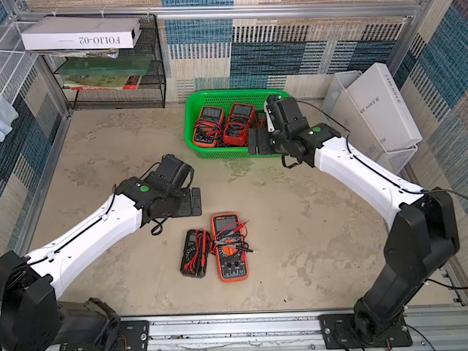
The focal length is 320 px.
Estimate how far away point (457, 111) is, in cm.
85.7
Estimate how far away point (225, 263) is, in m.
0.825
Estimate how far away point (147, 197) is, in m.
0.574
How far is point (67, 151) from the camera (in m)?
1.104
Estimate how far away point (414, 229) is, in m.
0.464
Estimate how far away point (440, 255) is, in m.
0.480
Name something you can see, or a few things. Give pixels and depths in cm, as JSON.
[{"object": "black multimeter with leads", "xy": [198, 243], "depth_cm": 85.4}, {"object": "white folio box", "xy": [66, 31], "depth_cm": 81.6}, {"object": "black wire shelf rack", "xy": [135, 78], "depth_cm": 106.1}, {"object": "books on shelf", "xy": [77, 73], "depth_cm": 94.2}, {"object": "white box in holder", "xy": [376, 98], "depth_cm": 95.9}]
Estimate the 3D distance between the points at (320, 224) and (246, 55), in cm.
59.8
